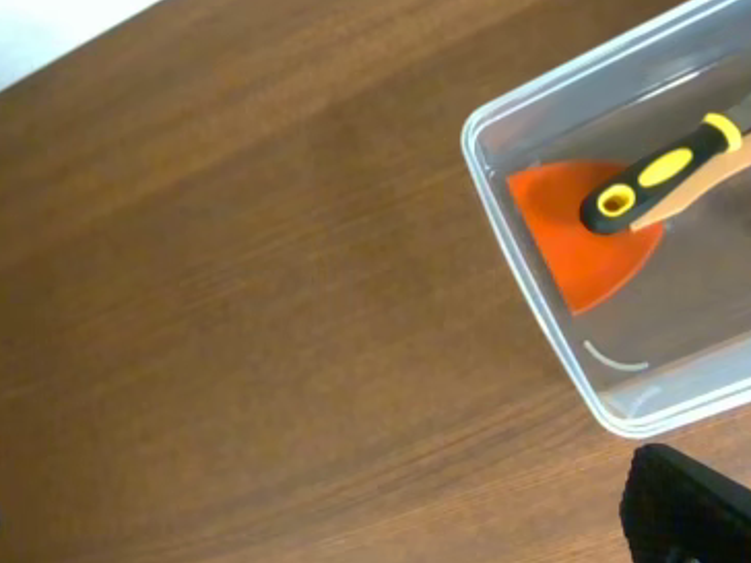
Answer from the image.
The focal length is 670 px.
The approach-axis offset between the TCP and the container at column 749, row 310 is 271 millimetres.
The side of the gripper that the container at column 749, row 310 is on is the right.
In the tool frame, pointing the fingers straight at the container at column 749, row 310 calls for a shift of 262 millimetres right and 138 millimetres down.
